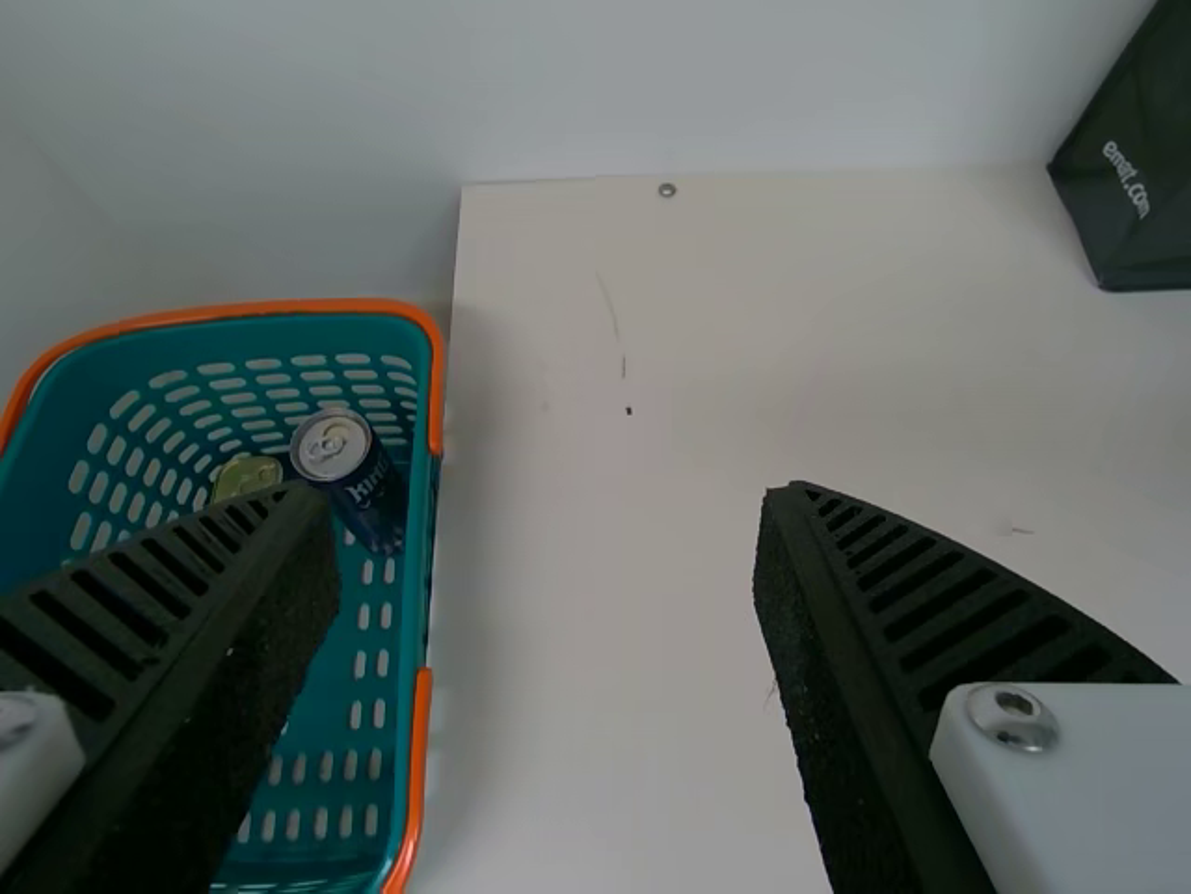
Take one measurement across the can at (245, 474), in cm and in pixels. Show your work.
True size ≈ 5.3 cm
Opposite edges: (216, 483), (280, 465)
Size in the image = √((280 − 216)² + (483 − 465)²) = 66 px
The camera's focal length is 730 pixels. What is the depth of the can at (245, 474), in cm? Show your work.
Distance from the camera = focal length × true size / size in the image = 730 × 5.3 / 66 = 58.6 cm
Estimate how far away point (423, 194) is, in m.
0.607
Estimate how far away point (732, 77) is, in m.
0.520
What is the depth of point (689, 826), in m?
0.386
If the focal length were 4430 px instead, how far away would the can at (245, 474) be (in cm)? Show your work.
Distance from the camera = focal length × true size / size in the image = 4430 × 5.3 / 66 = 355.7 cm
